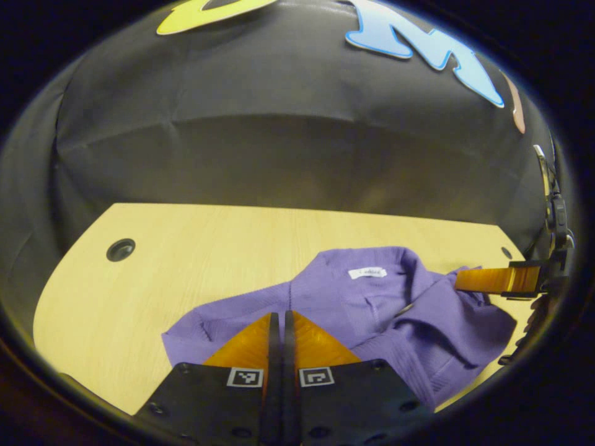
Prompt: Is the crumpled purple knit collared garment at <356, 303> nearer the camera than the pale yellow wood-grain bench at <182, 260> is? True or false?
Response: true

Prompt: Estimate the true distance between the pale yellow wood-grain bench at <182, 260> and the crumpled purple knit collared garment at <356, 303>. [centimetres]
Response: 23.0

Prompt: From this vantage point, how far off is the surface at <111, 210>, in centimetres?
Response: 30.7

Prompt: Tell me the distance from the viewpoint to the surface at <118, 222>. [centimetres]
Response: 28.0

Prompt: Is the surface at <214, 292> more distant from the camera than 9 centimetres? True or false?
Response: true

